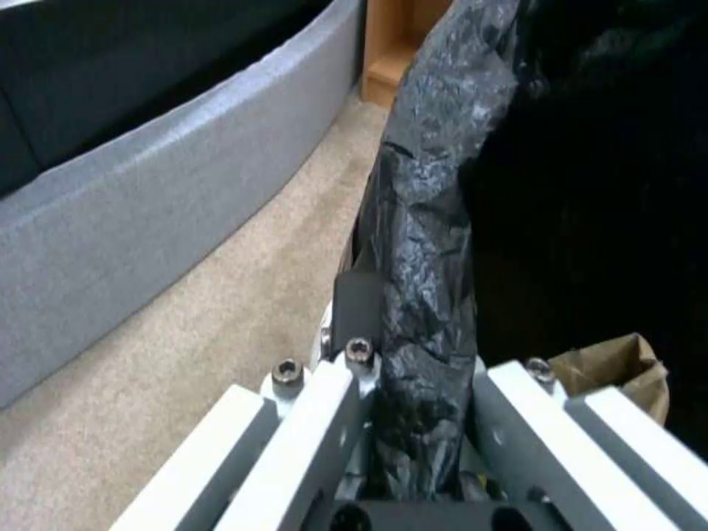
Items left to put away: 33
Checking: how far is the surface at column 13, row 408 from my camera right now?
Roughly 44.5 cm
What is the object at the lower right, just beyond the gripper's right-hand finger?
It is a crumpled piece of brown paper or a brown paper bag.
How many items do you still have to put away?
I still have 33 items to put away.
what's the real distance the crumpled brown paper packet @ column 619, row 369 to the surface at column 13, row 408
Roughly 63.1 cm
How far away does the crumpled brown paper packet @ column 619, row 369 sit from the point where this was shot?
Roughly 19.7 cm
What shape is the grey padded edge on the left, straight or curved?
The grey padded edge is curved.
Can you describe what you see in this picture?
Your gripper is at the rim of what looks like a bin lined with a black plastic bag, with some crumpled brown paper inside, beige carpet beside it and a curved grey padded piece on the left.
